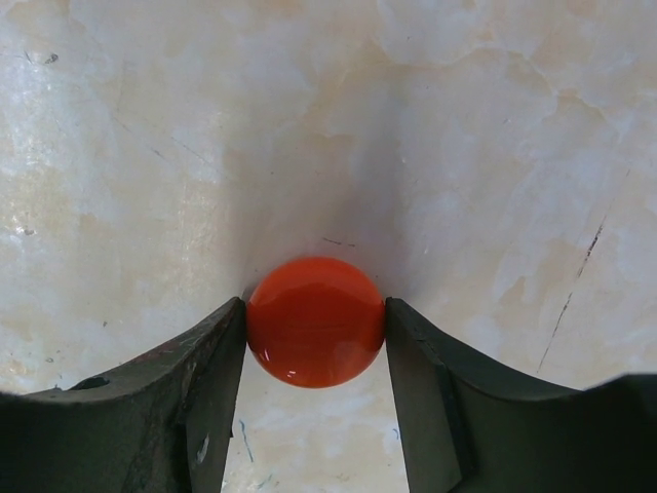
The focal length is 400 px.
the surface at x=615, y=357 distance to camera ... 17.0 centimeters
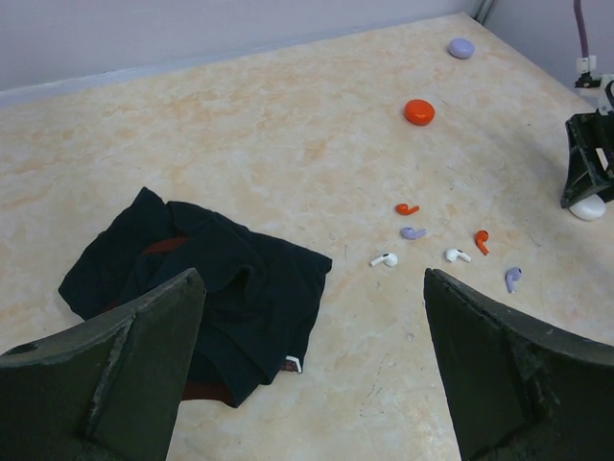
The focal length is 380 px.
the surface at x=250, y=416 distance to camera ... 34.0 centimeters
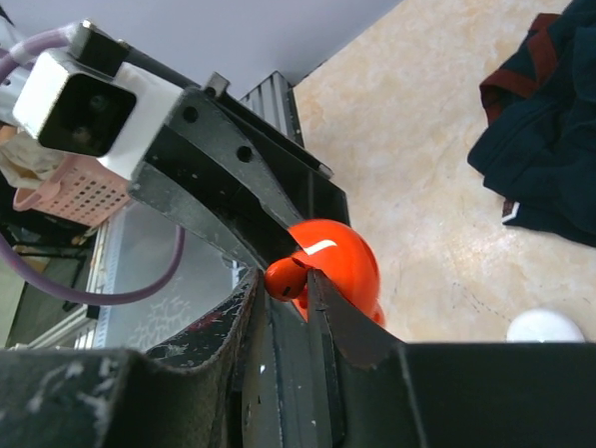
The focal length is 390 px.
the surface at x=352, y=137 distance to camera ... 51.8 centimeters
